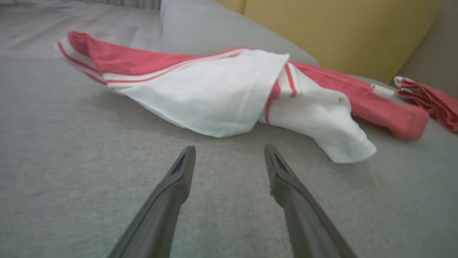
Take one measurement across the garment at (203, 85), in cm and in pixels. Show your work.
Physical size ≈ 26.0 cm
Opposite edges: (61, 56), (351, 116)
Size in pixels = √((351 − 61)² + (116 − 56)²) = 296 px
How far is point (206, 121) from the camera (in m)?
0.145
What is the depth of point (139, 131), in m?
0.147
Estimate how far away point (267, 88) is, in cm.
13.4
